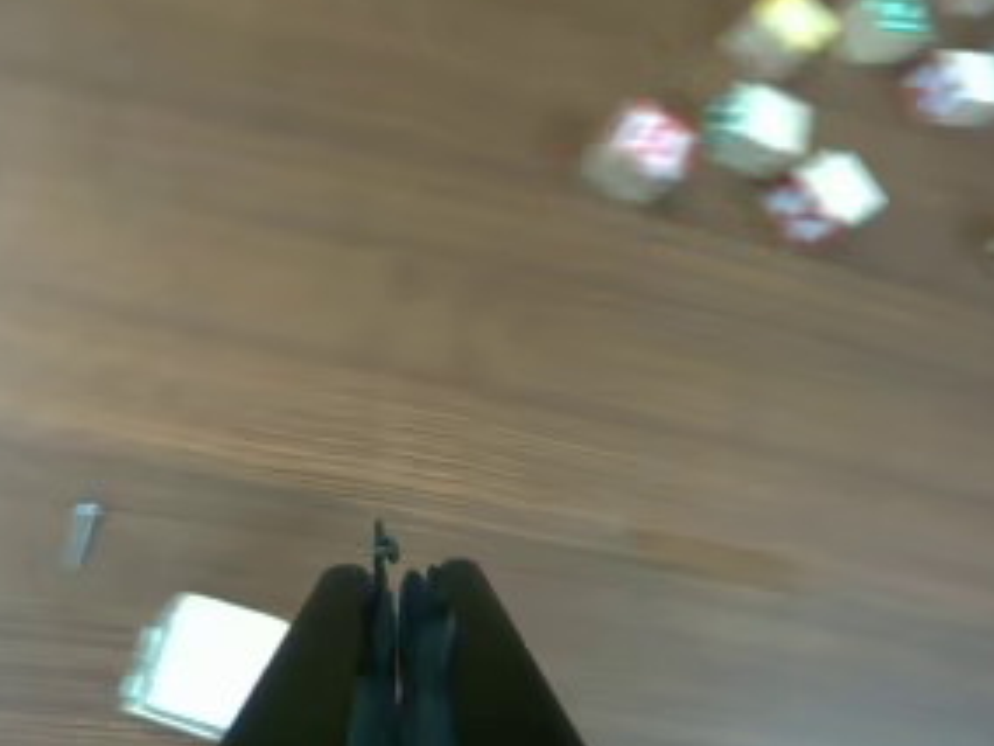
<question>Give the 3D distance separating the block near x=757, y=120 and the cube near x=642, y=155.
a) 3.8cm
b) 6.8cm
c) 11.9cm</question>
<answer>b</answer>
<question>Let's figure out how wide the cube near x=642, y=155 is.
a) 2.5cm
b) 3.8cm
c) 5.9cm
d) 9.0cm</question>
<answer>b</answer>
